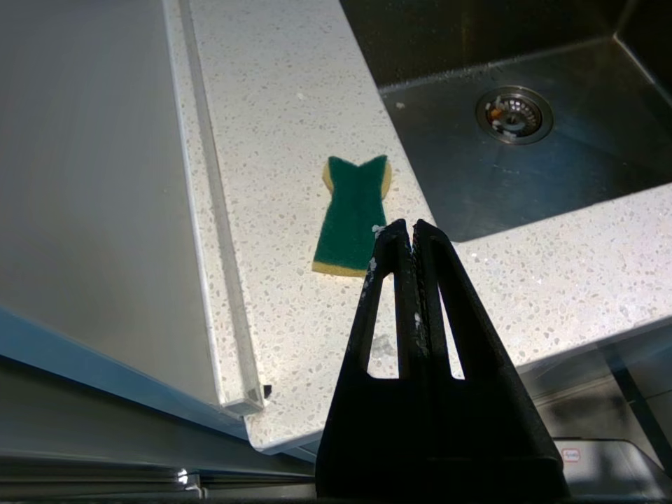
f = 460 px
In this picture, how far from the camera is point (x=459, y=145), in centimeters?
65.4
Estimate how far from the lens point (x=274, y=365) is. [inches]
12.4
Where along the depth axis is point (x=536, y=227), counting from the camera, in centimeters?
34.6
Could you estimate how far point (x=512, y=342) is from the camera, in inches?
12.0
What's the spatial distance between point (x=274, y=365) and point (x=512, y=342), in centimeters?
16.5
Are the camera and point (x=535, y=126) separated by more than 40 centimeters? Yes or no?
Yes.
